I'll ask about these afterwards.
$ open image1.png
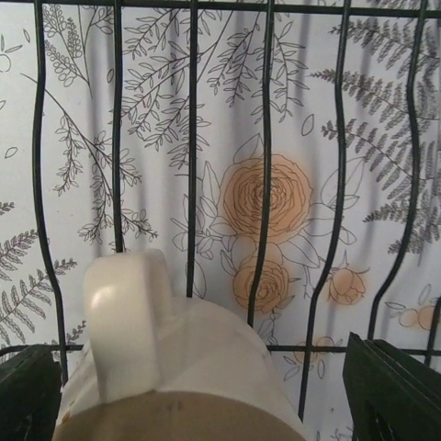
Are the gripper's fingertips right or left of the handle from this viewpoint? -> right
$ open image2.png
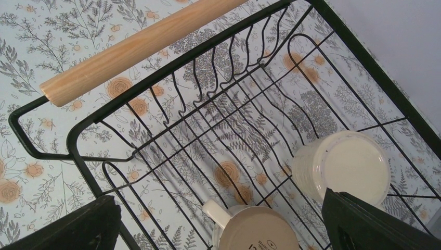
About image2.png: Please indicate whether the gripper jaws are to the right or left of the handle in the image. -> right
